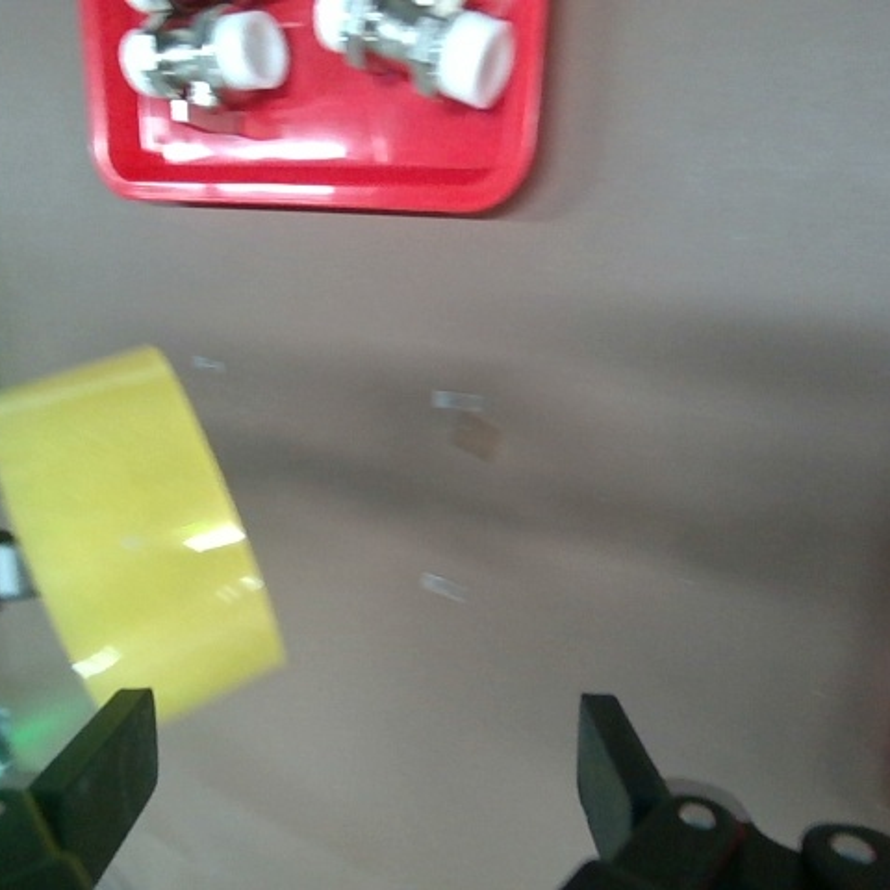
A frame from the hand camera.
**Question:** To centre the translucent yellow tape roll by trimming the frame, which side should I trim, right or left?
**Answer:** right

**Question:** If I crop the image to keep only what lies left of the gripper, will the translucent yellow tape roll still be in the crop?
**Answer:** yes

